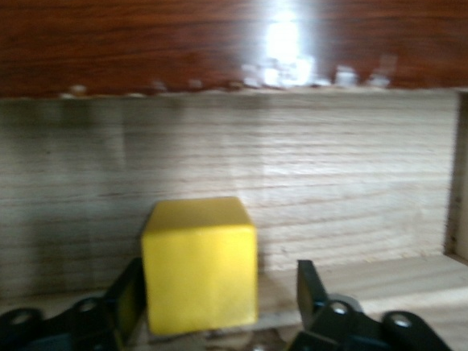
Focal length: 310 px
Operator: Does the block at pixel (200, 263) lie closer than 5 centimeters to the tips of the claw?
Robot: yes
